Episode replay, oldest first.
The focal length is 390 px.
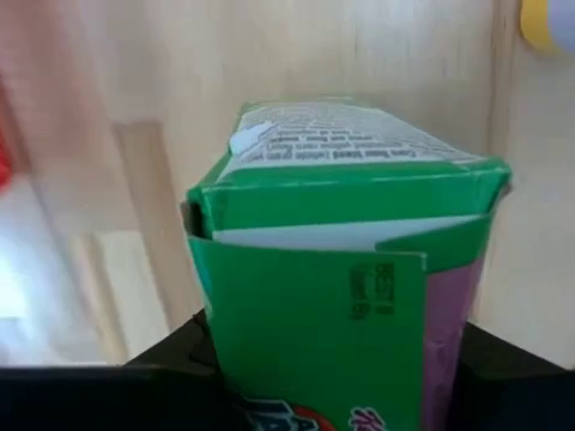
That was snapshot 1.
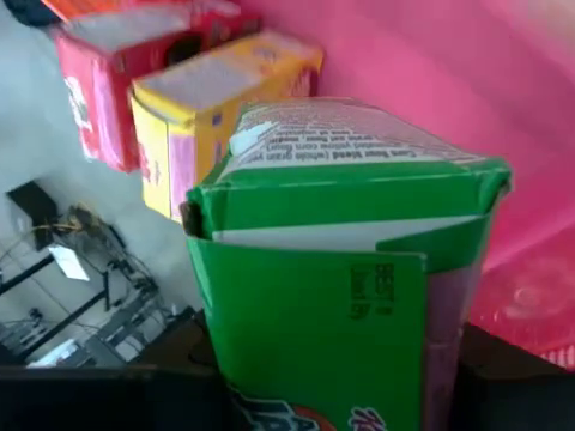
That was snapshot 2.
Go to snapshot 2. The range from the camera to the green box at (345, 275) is 5.1 cm.
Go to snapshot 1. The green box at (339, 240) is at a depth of 5.1 cm.
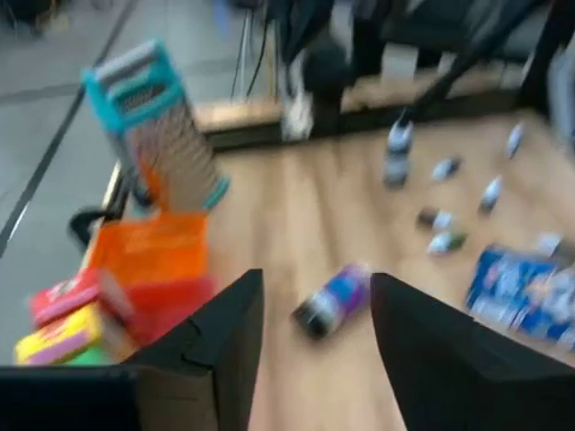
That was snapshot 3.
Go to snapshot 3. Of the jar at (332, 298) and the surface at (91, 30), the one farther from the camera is the surface at (91, 30).
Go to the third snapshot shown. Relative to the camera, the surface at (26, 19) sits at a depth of 357.1 cm.
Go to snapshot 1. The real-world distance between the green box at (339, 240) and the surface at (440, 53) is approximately 13.6 cm.
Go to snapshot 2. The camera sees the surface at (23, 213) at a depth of 270.9 cm.
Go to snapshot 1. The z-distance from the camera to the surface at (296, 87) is 16.4 cm.
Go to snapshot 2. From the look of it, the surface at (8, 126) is 255.3 cm from the camera.
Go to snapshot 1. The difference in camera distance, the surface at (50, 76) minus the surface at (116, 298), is -4.3 cm.
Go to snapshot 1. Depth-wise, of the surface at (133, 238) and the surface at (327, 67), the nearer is the surface at (327, 67).
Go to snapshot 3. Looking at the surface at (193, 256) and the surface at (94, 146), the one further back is the surface at (94, 146).
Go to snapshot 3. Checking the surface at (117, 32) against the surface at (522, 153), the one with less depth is the surface at (522, 153).
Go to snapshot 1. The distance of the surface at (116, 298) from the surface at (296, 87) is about 14.7 cm.
